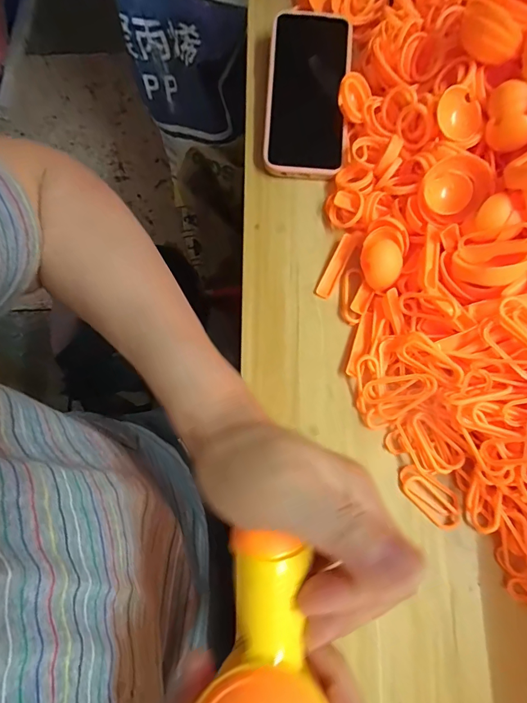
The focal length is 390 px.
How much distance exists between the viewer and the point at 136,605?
0.762ft

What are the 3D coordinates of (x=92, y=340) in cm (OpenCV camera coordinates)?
(-27.3, -1.3, 64.6)

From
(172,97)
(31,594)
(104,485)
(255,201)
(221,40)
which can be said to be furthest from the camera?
(172,97)

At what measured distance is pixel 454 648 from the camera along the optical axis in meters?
0.278

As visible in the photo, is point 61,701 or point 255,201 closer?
point 61,701

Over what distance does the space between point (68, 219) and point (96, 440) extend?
0.144 metres

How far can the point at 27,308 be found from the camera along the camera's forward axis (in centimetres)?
118.4

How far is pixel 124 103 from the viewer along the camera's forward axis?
139.3cm

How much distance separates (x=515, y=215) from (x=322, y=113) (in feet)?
1.787

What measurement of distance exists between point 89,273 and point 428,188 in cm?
27.8

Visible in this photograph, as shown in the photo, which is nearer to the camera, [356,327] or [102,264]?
[102,264]

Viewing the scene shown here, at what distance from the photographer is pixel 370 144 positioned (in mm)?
384

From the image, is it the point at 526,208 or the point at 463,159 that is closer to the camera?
the point at 526,208

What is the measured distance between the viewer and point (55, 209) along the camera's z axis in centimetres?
24.2

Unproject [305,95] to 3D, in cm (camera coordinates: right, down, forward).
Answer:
(7.5, -43.0, 70.1)

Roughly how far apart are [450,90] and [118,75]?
4.474 feet

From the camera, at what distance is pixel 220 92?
820 mm

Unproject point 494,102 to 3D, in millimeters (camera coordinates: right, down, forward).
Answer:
(191, -202, 328)

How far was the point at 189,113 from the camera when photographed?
2.887 ft

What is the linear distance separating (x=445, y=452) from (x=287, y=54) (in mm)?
635

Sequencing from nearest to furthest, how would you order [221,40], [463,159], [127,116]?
[463,159], [221,40], [127,116]

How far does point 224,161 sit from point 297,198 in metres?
0.369

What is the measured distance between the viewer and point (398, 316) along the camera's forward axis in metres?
0.339
